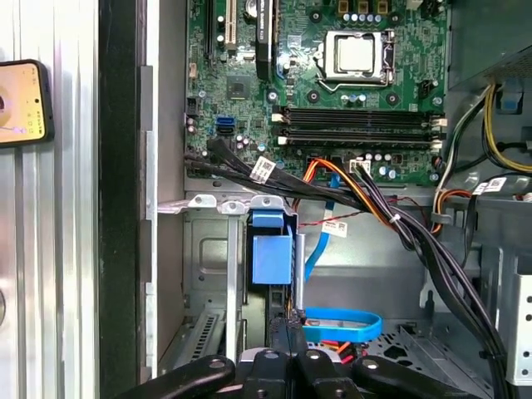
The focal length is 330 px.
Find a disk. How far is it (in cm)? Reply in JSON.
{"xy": [272, 253], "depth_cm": 17.6}
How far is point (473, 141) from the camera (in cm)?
32.1
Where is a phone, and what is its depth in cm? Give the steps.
Pixel: (21, 101)
Edge pixels: (27, 59), (27, 144)
Size in the image = 144 - 59 = 85 px
Physical size: about 8.1 cm
Depth = focal length * physical size / size in the image = 330 * 8.1 / 85 = 31.4 cm
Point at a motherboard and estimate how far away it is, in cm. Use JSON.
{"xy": [332, 83], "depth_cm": 30.9}
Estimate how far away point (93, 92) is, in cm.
32.6
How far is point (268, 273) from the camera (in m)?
0.176
